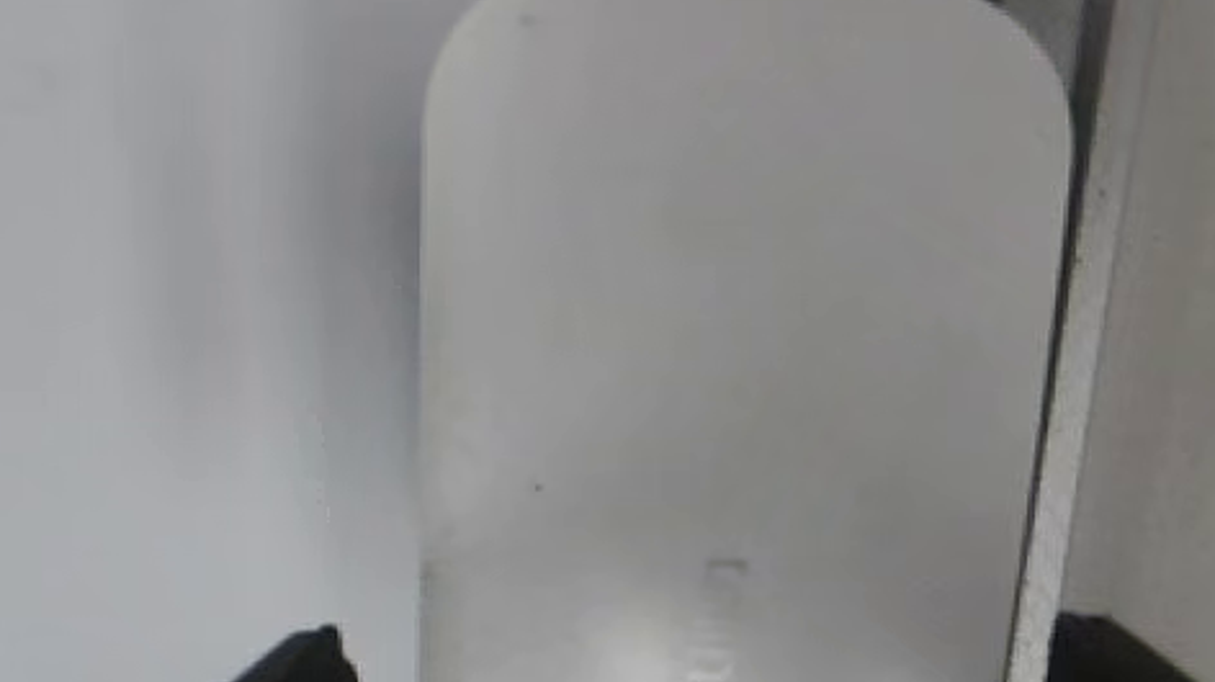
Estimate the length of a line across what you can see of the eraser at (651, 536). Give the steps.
Actual size ≈ 6.2 cm
Endpoints: (426, 536), (1024, 538)
Size in the image = √((1024 − 426)² + (538 − 536)²) = 598 px
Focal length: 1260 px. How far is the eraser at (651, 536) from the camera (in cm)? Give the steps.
Distance from the camera = focal length × actual size ÷ size in the image = 1260 × 6.2 ÷ 598 = 13.1 cm
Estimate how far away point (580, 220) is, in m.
0.120
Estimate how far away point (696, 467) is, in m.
0.125
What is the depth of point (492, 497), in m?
0.126
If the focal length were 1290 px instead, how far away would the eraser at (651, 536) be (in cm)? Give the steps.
Distance from the camera = focal length × actual size ÷ size in the image = 1290 × 6.2 ÷ 598 = 13.4 cm
